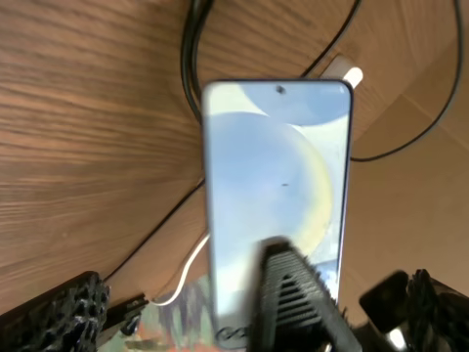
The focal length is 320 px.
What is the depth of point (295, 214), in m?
0.168
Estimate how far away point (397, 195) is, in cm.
69.6
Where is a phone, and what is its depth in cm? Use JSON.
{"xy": [276, 121], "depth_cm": 15.1}
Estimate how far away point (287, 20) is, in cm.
25.5
